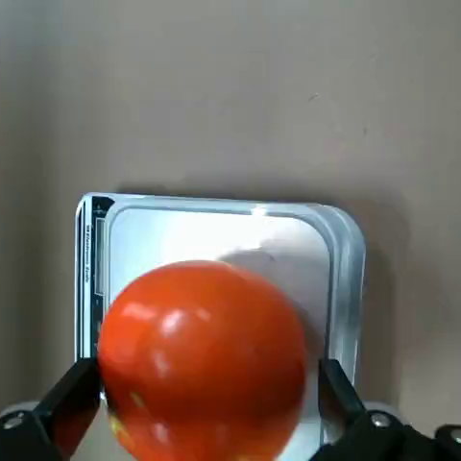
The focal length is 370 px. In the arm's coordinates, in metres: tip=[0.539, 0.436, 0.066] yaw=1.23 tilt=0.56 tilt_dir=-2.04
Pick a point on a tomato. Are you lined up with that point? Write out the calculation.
Tomato: pixel (203, 352)
Going straight down, the gripper lands at: (212, 362)
Error right in the picture ~ 0.016 m, after correcting for the viewing angle (in raw pixels, the point is left of the landing spot)
Error up in the picture ~ 0.016 m
Picture right, in the arm's axes = (cos(yaw), sin(yaw)) = (cos(1.23), sin(1.23)) = (0.334, 0.942)
Picture up, in the arm's axes = (-sin(yaw), cos(yaw)) = (-0.942, 0.334)
Move = error right * picture right + error up * picture up = 0.016 * (0.334, 0.942) + 0.016 * (-0.942, 0.334) = (-0.010, 0.020) m
Target = tip + move = (0.539, 0.436) + (-0.010, 0.020) = (0.529, 0.456) m
Distance to move = sqrt((-0.010)**2 + 0.020**2) = 0.022 m
Lined up (within 0.02 m)? 0.022 >= 0.02, so no
